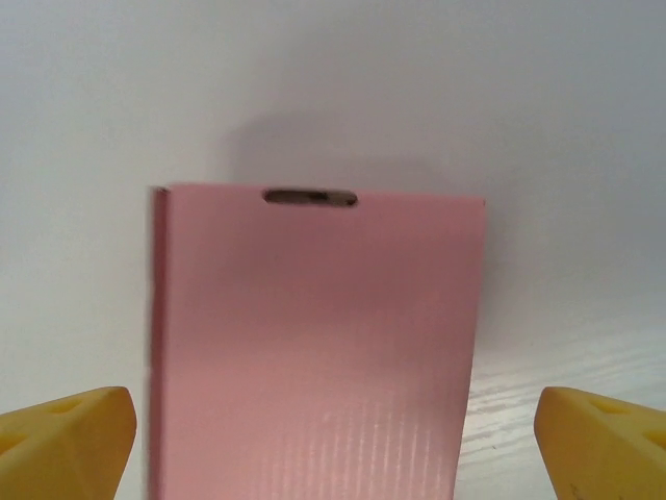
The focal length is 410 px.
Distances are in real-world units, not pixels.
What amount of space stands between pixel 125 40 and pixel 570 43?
18.3 centimetres

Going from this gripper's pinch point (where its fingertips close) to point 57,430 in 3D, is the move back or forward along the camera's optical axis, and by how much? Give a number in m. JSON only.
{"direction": "back", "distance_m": 0.024}

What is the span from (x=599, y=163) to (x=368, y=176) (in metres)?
0.078

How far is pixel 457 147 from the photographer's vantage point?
14.5 cm

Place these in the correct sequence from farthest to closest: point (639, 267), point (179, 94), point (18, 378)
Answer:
1. point (18, 378)
2. point (179, 94)
3. point (639, 267)

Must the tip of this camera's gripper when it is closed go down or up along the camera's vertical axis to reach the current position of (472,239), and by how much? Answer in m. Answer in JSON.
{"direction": "up", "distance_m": 0.038}

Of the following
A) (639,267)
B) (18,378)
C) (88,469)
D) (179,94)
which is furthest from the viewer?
(18,378)

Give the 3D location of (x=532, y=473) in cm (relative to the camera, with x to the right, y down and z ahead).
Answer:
(7.0, 8.0, 14.3)

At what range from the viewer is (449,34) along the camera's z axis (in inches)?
5.68

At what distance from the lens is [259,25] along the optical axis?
16.7 cm

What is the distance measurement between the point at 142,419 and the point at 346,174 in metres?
0.149

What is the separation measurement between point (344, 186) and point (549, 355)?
9.5 centimetres

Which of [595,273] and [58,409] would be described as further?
[595,273]

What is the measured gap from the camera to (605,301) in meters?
0.135

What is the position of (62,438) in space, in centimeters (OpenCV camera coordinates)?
(-4.7, 3.3, 7.0)

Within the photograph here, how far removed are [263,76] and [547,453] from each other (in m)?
0.161

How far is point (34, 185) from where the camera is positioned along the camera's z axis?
20.1 centimetres

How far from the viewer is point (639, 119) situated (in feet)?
0.425

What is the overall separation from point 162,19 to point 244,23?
0.040m

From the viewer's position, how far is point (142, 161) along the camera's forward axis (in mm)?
185

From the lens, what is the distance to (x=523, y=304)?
0.142 metres

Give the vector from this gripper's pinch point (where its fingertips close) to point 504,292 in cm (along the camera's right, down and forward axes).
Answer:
(5.9, -2.1, 5.0)

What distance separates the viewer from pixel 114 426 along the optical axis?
0.086 m

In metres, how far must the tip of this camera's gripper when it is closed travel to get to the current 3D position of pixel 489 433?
0.082

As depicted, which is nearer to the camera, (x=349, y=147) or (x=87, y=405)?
(x=87, y=405)

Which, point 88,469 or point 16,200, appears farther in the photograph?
point 16,200

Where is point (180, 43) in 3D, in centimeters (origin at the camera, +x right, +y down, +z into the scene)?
(-6.8, -9.0, 17.7)
